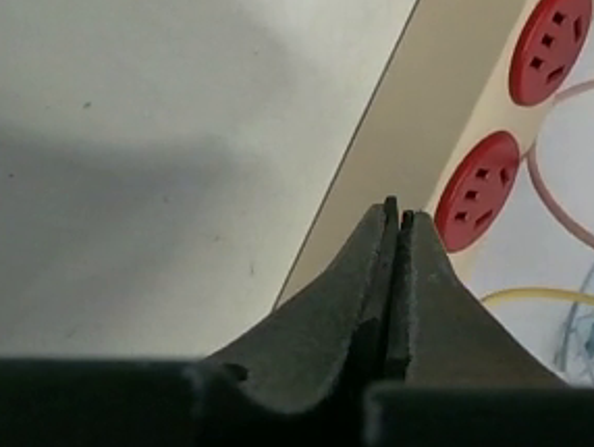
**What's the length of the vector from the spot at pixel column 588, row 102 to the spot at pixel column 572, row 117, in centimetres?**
About 1.4 cm apart.

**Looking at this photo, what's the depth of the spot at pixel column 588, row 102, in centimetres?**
Looks like 33.4 cm.

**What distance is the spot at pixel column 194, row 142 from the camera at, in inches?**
Estimated at 6.9 in.

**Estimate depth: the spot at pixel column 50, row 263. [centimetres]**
Close to 16.6 cm.

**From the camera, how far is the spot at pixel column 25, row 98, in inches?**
Roughly 5.6 in.

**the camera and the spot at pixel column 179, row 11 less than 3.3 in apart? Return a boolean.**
false

